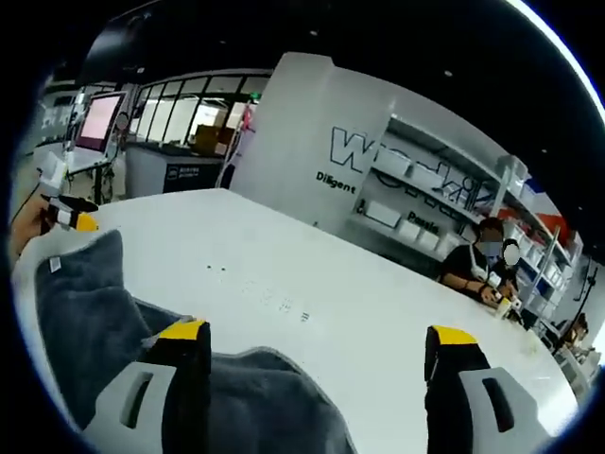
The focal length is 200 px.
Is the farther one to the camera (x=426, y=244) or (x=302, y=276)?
(x=426, y=244)

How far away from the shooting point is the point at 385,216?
2115 mm

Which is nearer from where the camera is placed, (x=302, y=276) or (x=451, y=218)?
(x=302, y=276)

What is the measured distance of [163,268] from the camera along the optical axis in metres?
0.312

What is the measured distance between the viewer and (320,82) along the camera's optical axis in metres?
2.034

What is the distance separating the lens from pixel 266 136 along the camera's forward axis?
91.46 inches

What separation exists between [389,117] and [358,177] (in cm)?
90.4

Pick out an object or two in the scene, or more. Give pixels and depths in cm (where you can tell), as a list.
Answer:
- counter [331, 284]: 51.4 cm
- towel [90, 303]

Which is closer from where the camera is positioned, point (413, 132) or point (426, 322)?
point (426, 322)

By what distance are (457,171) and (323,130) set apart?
181.4cm

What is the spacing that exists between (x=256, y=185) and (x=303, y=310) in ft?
7.993

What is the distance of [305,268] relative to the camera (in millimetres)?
546

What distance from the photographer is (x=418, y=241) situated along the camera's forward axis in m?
2.041

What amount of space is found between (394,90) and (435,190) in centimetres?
141.3

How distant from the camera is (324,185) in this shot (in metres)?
2.473

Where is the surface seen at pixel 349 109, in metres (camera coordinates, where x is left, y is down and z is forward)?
(-0.450, -1.600, 2.128)

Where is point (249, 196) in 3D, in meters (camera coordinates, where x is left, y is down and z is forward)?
(0.882, -0.548, 2.606)

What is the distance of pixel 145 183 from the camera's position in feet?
5.368
